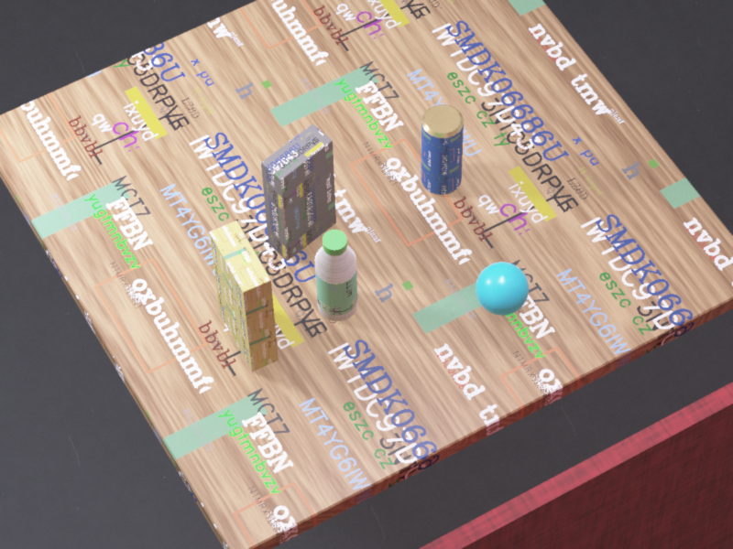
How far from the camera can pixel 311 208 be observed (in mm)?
2841

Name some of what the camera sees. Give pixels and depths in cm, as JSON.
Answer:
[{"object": "box", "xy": [244, 296], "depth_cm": 265.1}, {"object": "can", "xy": [442, 149], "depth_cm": 285.1}]

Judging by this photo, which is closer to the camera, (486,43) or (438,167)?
(438,167)

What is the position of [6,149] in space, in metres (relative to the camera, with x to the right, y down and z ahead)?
(-0.478, -0.166, 2.991)

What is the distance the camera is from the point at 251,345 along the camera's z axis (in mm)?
2748

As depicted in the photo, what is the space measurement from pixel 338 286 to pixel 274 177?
0.16 metres

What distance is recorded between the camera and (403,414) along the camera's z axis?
2.76 meters

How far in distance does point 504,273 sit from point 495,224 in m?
0.14

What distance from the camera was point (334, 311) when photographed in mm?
2818

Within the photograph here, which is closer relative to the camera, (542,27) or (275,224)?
(275,224)

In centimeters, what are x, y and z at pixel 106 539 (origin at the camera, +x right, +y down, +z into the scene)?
(-39.9, 40.8, 346.3)

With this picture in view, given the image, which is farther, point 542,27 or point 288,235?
point 542,27

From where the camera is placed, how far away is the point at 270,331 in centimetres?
274.4

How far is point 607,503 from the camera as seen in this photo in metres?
2.24

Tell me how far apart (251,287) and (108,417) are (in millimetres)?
995

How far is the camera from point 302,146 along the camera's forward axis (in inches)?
108.78

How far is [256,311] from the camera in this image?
2.69m

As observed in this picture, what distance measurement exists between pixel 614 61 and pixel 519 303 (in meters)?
1.25
